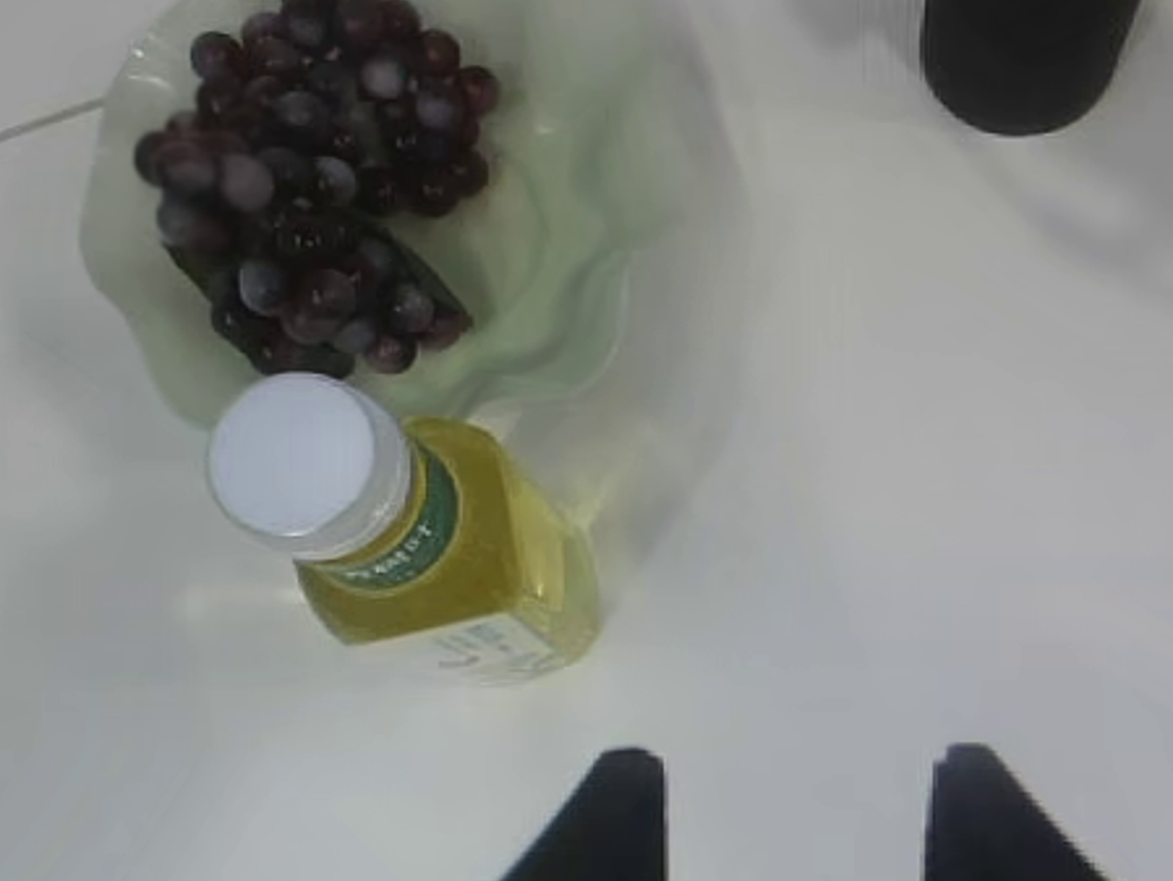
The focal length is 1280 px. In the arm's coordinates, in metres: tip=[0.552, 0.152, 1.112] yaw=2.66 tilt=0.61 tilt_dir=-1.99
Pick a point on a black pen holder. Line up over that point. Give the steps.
Black pen holder: at (1022, 43)
Spot straight below the gripper: (821, 825)
Error right in the picture ≈ 0.069 m
Error up in the picture ≈ 0.267 m
Picture right, in the arm's axes = (cos(yaw), sin(yaw)) = (cos(2.66), sin(2.66)) = (-0.886, 0.463)
Picture up, in the arm's axes = (-sin(yaw), cos(yaw)) = (-0.463, -0.886)
Move = error right × picture right + error up × picture up = 0.069 × (-0.886, 0.463) + 0.267 × (-0.463, -0.886) = (-0.185, -0.205) m
New position = tip + move = (0.552, 0.152) + (-0.185, -0.205) = (0.367, -0.053) m
Length of the move = √((-0.185)² + (-0.205)²) = 0.276 m
Lined up before moving (within 0.02 m)? 0.276 ≥ 0.02, so no
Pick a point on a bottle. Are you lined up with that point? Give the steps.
Bottle: at (424, 547)
Spot straight below the gripper: (821, 825)
Error right in the picture ≈ -0.099 m
Error up in the picture ≈ 0.067 m
Picture right, in the arm's axes = (cos(yaw), sin(yaw)) = (cos(2.66), sin(2.66)) = (-0.886, 0.463)
Picture up, in the arm's axes = (-sin(yaw), cos(yaw)) = (-0.463, -0.886)
Move = error right × picture right + error up × picture up = -0.099 × (-0.886, 0.463) + 0.067 × (-0.463, -0.886) = (0.057, -0.105) m
New position = tip + move = (0.552, 0.152) + (0.057, -0.105) = (0.609, 0.047) m
Length of the move = √(0.057² + (-0.105)²) = 0.119 m
Lined up (within 0.02 m)? 0.119 ≥ 0.02, so no
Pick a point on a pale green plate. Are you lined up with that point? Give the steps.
Pale green plate: at (542, 252)
Spot straight below the gripper: (821, 825)
Error right in the picture ≈ -0.113 m
Error up in the picture ≈ 0.220 m
Picture right, in the arm's axes = (cos(yaw), sin(yaw)) = (cos(2.66), sin(2.66)) = (-0.886, 0.463)
Picture up, in the arm's axes = (-sin(yaw), cos(yaw)) = (-0.463, -0.886)
Move = error right × picture right + error up × picture up = -0.113 × (-0.886, 0.463) + 0.220 × (-0.463, -0.886) = (-0.002, -0.247) m
New position = tip + move = (0.552, 0.152) + (-0.002, -0.247) = (0.550, -0.095) m
Length of the move = √((-0.002)² + (-0.247)²) = 0.247 m
Lined up (within 0.02 m)? 0.247 ≥ 0.02, so no
